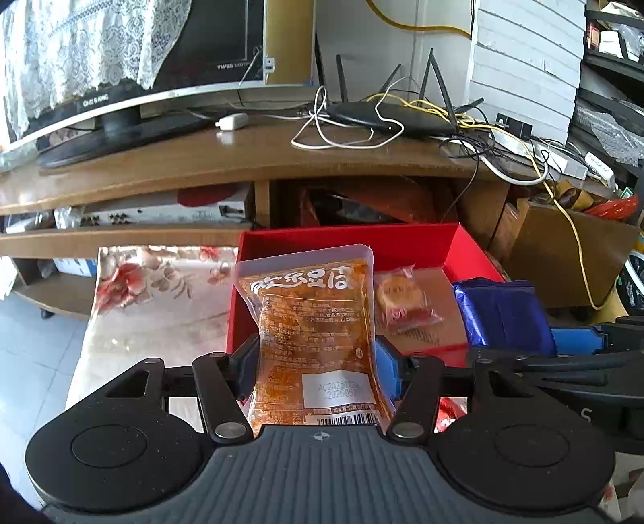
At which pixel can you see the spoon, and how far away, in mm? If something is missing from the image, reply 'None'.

None

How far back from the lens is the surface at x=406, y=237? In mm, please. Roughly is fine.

372

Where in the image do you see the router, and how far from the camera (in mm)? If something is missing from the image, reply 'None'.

x=391, y=113, 488 mm

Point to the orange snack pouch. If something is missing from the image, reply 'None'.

x=312, y=335

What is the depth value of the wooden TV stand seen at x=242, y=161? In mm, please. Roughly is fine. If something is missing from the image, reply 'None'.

353

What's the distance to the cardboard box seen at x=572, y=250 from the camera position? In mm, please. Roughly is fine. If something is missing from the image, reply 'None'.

422

